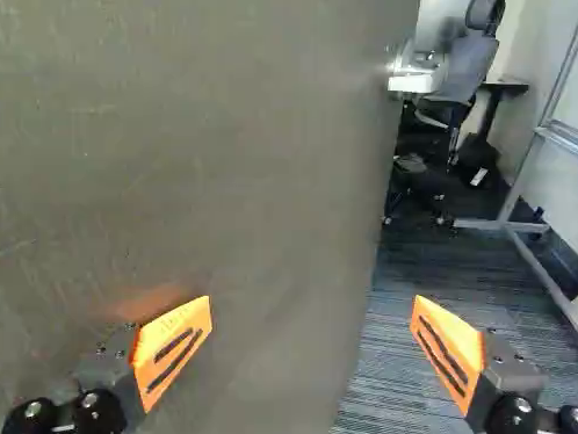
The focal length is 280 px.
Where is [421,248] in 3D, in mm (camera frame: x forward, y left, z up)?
(1598, -791, -191)

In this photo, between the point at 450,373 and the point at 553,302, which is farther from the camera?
the point at 553,302

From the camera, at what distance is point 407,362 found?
39.92 inches

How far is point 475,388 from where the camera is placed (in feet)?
0.351

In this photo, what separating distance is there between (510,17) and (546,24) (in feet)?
1.446

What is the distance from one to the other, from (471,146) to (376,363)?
7.392ft

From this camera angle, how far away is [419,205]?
2015mm

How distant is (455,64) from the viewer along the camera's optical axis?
1642 millimetres

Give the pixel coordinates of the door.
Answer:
[210, 127]

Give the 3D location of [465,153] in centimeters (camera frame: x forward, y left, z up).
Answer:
(245.2, -158.7, 56.4)

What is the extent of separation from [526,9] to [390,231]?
6.804 ft

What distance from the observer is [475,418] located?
106 mm

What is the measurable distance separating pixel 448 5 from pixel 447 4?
0.012 m

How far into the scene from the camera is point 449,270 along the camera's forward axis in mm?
1427

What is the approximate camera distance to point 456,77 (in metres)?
1.612

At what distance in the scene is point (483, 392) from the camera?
0.103 m

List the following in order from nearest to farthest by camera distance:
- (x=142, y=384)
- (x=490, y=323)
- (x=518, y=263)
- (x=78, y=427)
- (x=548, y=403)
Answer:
(x=78, y=427) < (x=142, y=384) < (x=548, y=403) < (x=490, y=323) < (x=518, y=263)

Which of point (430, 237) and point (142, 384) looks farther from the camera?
point (430, 237)
